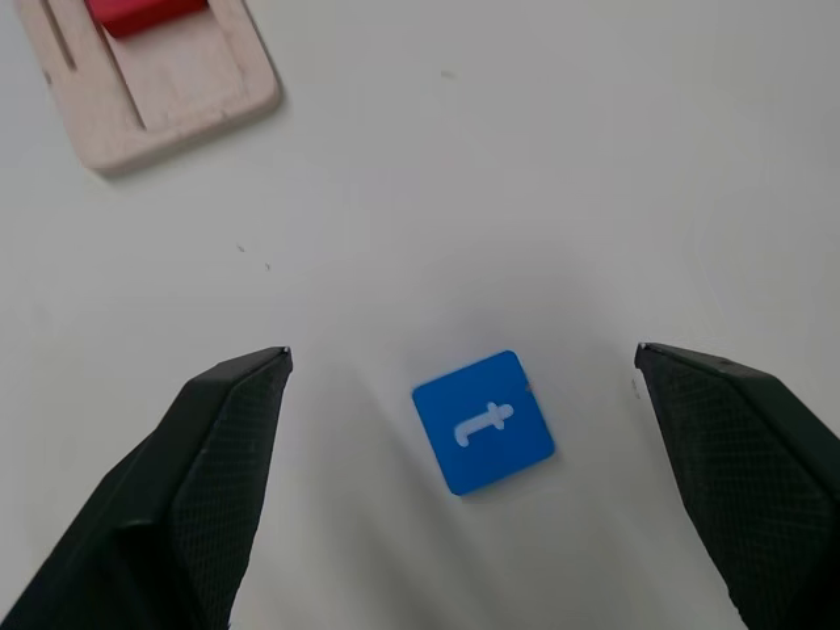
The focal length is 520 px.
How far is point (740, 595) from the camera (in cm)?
7.0
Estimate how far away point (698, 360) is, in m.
0.085
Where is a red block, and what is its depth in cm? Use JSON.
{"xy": [114, 20], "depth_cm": 13.6}
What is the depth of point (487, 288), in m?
0.132
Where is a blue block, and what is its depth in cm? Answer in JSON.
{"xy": [488, 433], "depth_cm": 11.8}
